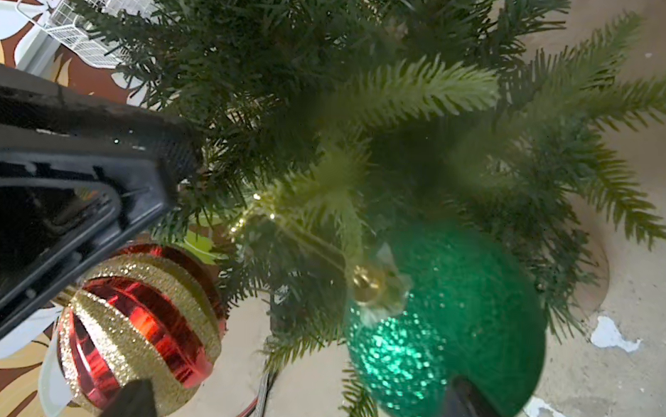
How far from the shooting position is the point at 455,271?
0.133 meters

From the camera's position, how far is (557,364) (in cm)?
39.0

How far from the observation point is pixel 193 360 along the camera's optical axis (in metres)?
0.205

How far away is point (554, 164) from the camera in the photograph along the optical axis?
0.217 m

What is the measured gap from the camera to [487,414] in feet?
0.285

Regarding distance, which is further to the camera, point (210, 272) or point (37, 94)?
point (210, 272)

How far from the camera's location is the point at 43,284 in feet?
0.418

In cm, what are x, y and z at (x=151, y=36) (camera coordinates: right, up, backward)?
(-9.4, 8.3, -23.1)

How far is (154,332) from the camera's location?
19.6 centimetres

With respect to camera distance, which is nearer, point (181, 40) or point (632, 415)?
point (181, 40)

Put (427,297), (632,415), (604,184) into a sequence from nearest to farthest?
1. (427,297)
2. (604,184)
3. (632,415)

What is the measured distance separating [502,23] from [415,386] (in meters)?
0.187

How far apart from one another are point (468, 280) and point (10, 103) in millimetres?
143

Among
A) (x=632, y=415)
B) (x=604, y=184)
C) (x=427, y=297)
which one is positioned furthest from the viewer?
(x=632, y=415)

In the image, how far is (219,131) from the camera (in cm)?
21.1

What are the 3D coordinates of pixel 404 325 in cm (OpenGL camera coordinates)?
(1.8, -2.7, -13.1)

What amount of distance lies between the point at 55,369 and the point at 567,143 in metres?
0.779

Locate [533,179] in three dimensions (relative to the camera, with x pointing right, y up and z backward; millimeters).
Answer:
(91, 14, -229)

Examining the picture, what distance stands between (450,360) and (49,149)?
0.362 ft

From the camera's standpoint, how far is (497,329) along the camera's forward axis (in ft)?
0.429

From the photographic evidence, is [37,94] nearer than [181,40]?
Yes

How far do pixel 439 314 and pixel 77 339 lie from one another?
149mm

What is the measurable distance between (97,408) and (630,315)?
1.135 ft
